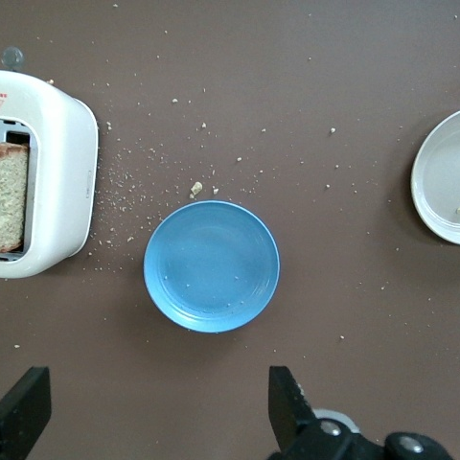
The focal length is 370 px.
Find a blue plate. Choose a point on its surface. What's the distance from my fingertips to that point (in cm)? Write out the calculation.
Where the fingertips would meet: pixel (161, 374), depth ≈ 16.4 cm
Blue plate: pixel (212, 256), depth ≈ 55.7 cm
Ahead = object depth - fingertip depth = 55.7 - 16.4 = 39.3 cm
Right of the fingertips ≈ 5.2 cm
Down from the fingertips ≈ -2.9 cm
Straight-line distance = √(ahead² + right² + down²) = √(39.3² + 5.2² + (-2.9)²) = 39.7 cm
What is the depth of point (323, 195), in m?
0.546
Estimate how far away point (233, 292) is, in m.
0.566
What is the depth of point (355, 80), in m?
0.521
